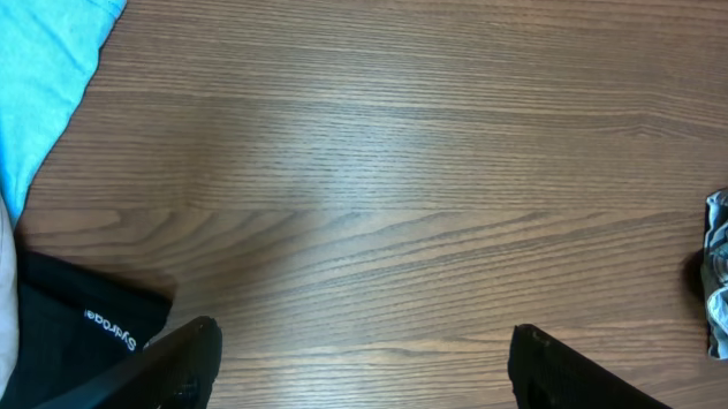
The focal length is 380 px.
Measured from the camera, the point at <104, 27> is 264 millimetres away.
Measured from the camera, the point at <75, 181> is 275 millimetres away.
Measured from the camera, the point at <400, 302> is 340 millimetres away.
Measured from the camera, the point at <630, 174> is 384 millimetres away.
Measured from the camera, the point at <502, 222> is 356 millimetres away.
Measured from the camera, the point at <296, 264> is 316 millimetres away.
